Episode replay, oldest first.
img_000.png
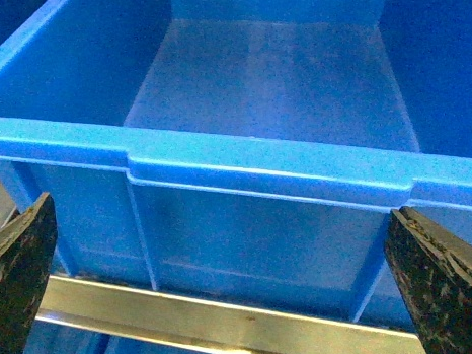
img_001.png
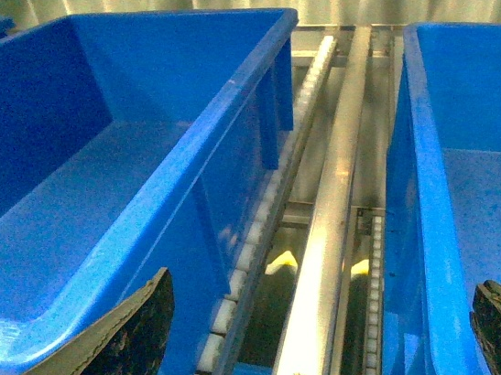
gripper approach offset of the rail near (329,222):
24.6 cm
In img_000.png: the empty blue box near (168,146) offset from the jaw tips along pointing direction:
6.9 cm
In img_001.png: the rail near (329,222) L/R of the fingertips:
right
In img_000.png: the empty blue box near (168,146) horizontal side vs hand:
left
